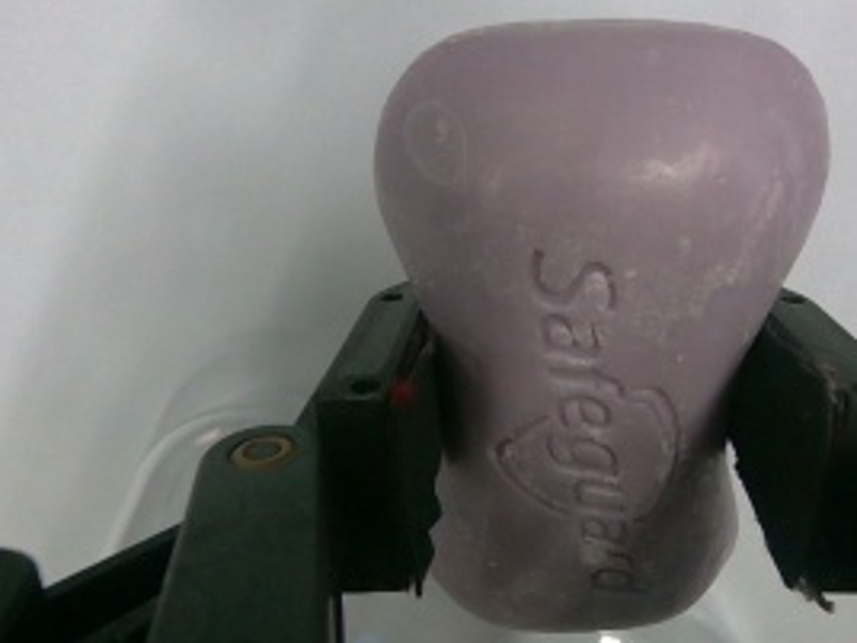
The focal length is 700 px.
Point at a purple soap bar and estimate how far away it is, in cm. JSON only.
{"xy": [602, 148], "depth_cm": 7.3}
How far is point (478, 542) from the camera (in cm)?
9.5
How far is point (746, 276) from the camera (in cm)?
7.9
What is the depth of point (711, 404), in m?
0.087
